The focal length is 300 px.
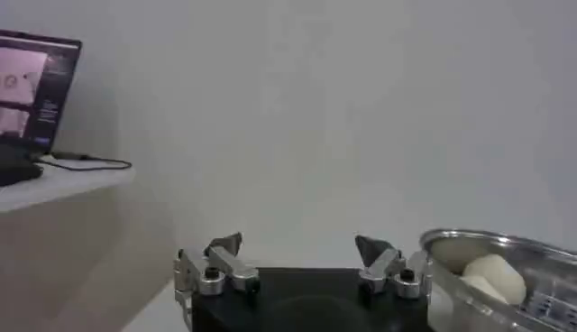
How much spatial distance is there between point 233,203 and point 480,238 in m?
0.502

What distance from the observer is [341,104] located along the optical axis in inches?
25.36

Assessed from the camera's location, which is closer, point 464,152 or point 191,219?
point 464,152

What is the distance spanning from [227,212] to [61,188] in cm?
34.4

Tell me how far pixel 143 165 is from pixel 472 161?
757mm

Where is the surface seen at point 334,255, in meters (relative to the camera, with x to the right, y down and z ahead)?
(0.110, 0.207, 0.690)

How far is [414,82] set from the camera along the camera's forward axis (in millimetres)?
612

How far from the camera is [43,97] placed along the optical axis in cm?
63.4

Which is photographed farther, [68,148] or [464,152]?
[68,148]

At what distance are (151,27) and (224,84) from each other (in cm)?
22.5

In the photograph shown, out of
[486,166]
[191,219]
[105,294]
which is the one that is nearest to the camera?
[486,166]

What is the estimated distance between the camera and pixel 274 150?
68.4cm

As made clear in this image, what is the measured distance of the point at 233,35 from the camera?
2.190 feet

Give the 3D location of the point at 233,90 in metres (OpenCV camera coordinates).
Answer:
(-0.121, -0.174, 0.683)

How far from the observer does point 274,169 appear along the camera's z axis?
2.261 ft

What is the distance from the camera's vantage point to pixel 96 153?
0.765m

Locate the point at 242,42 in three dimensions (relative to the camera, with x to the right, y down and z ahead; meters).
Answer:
(-0.100, -0.277, 0.666)

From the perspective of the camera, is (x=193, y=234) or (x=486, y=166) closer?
(x=486, y=166)

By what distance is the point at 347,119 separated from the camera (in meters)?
0.646

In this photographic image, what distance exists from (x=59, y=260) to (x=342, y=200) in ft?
2.585

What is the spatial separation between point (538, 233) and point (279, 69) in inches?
25.25

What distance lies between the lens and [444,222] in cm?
63.9

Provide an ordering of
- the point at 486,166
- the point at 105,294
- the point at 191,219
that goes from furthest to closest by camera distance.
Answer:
the point at 105,294
the point at 191,219
the point at 486,166
